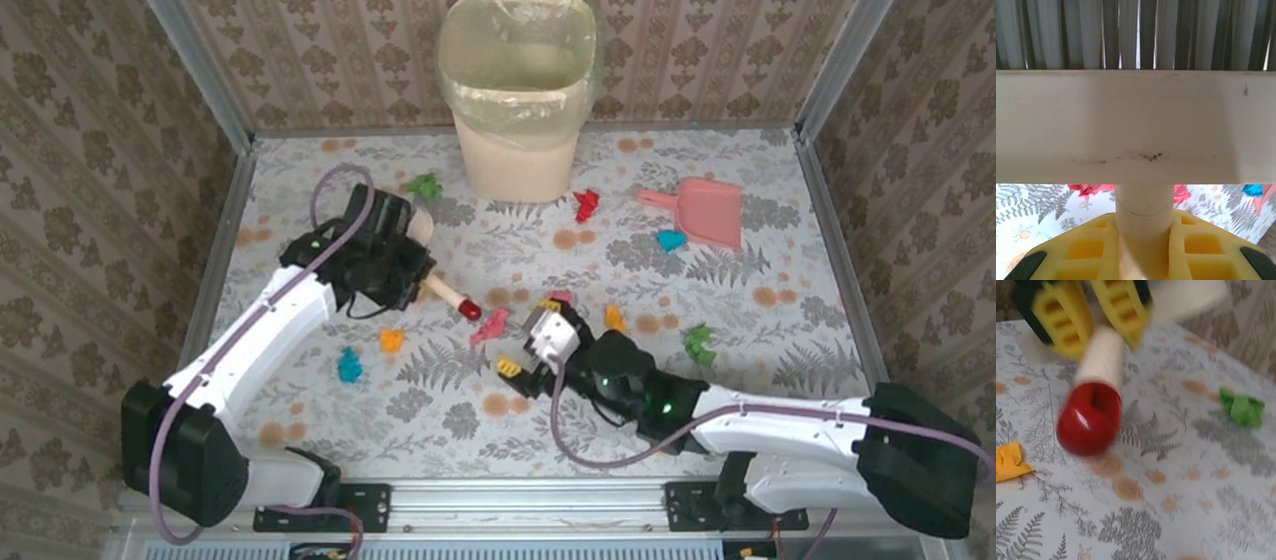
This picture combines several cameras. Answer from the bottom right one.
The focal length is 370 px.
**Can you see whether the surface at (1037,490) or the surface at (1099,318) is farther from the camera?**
surface at (1037,490)

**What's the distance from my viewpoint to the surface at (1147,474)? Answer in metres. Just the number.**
0.384

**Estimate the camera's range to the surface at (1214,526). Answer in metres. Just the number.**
0.345

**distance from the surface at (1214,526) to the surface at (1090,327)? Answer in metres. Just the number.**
0.225

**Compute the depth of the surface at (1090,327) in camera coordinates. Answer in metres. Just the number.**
0.217

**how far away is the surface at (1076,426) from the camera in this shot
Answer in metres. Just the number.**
0.130

